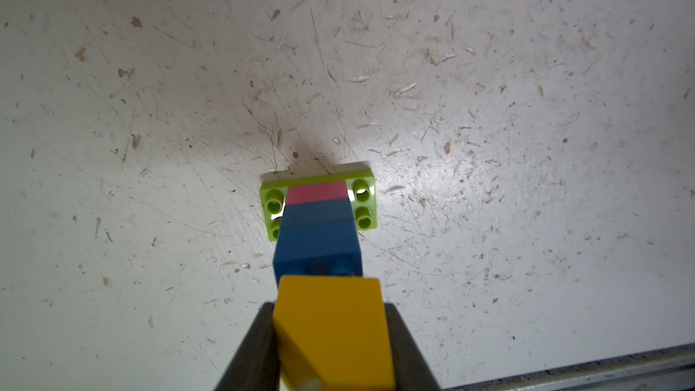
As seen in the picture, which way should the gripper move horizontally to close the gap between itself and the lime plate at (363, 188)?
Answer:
Right
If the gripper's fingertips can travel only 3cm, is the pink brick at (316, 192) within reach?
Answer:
No
